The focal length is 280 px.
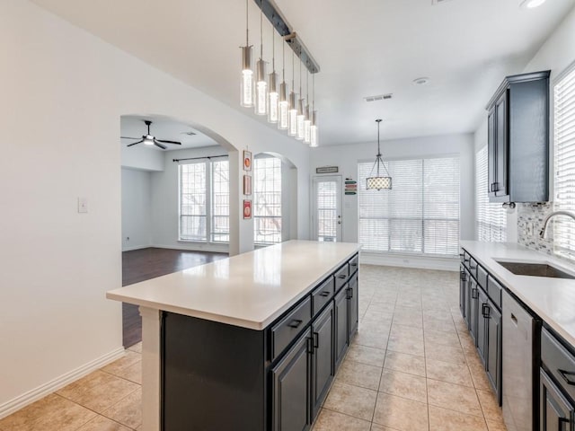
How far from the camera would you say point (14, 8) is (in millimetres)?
1916

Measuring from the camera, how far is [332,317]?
205 cm

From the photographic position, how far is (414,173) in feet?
20.4

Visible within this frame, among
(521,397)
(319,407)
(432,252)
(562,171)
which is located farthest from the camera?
(432,252)

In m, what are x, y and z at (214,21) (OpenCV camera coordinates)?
(-0.57, -1.52, 2.21)

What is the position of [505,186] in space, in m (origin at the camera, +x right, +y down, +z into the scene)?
(2.00, -0.27, 2.59)

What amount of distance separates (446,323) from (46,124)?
4.33m

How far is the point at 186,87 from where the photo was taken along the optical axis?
331 centimetres

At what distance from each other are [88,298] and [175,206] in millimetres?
6491

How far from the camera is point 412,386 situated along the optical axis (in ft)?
7.14

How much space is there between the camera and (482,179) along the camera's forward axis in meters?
4.94

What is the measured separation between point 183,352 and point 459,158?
20.7 ft

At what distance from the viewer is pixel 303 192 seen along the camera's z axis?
6.80 meters

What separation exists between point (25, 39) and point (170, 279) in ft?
6.53

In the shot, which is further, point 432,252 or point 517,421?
point 432,252

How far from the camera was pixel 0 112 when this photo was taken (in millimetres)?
1848

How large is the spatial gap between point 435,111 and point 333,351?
4006mm

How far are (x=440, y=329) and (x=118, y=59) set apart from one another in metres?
4.29

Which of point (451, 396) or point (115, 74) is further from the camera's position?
point (115, 74)

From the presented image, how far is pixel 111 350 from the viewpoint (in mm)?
2533

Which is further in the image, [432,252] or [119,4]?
[432,252]

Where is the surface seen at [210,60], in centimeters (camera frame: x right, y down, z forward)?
(-77, -155, 281)

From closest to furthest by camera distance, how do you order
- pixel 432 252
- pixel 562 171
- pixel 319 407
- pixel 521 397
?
pixel 521 397 < pixel 319 407 < pixel 562 171 < pixel 432 252
